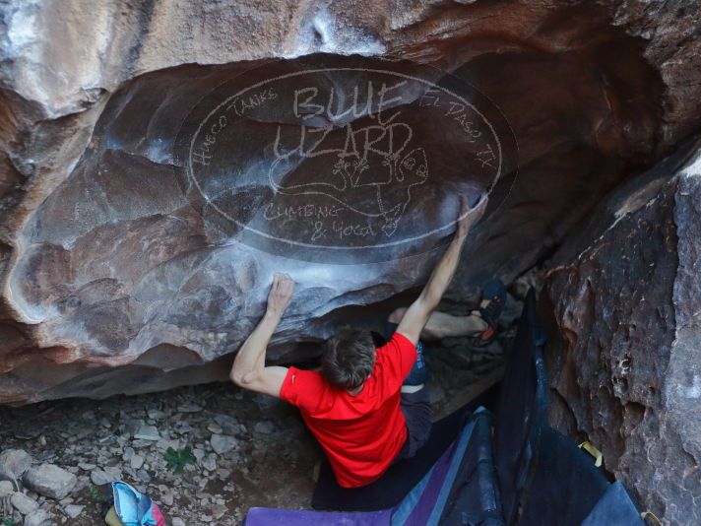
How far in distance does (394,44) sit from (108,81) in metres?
0.64

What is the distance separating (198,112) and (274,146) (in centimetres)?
28

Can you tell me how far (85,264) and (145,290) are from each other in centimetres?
24

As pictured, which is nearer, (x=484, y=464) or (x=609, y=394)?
(x=609, y=394)

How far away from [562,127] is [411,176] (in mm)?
493

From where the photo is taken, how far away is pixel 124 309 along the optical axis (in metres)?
2.18

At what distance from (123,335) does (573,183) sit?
1599 mm

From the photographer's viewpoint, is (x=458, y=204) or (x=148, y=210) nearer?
(x=148, y=210)

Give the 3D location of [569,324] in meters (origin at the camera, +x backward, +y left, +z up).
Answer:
(-2.30, -0.64, -0.18)

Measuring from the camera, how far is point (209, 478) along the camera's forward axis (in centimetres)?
283

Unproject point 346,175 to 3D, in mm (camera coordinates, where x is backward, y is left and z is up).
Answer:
(-2305, 13, 257)

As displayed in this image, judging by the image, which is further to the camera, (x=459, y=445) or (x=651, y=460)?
(x=459, y=445)

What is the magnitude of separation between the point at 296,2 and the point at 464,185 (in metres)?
1.03

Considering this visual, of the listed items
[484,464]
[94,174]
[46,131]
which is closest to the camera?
[46,131]

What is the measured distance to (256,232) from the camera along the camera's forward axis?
2.36m

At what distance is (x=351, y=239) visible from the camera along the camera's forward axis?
98.9 inches

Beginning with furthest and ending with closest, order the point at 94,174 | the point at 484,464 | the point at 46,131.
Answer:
the point at 484,464, the point at 94,174, the point at 46,131

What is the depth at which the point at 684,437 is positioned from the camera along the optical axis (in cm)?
194

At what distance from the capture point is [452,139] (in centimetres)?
228

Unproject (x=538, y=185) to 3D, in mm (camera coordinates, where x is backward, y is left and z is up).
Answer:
(-2775, -665, 274)

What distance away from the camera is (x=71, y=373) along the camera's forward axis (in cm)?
234

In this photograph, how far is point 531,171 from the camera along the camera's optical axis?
8.81ft

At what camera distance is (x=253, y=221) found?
91.1 inches
